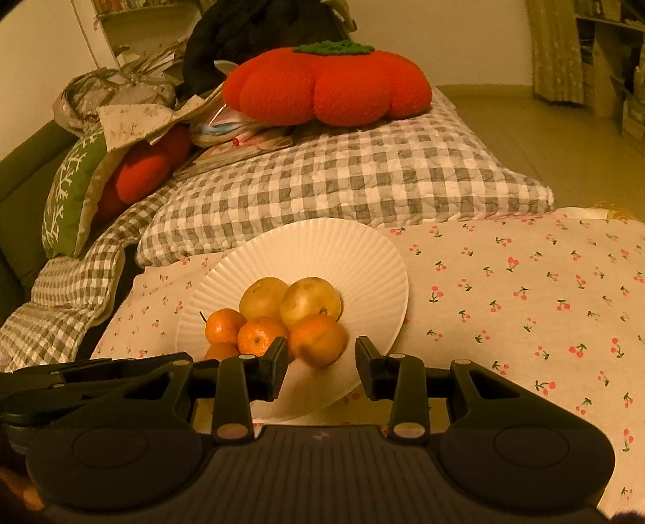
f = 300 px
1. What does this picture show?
A black two-jawed gripper is in front of a white plate of fruit on a cherry-patterned cloth, with cushions and checkered fabric behind it.
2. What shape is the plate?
The plate is round.
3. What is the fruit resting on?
The fruit is on a white plate.
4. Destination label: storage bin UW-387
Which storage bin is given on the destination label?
UW-387
5. What is the distance between the camera and the spot at pixel column 416, row 366? Answer in centimetres.
Roughly 8.8 cm from the viewpoint.
6. Between the big red tomato-shaped plush cushion located at column 326, row 85 and the larger orange located at column 318, row 341, what's closest to the camera?
The closer one is the larger orange.
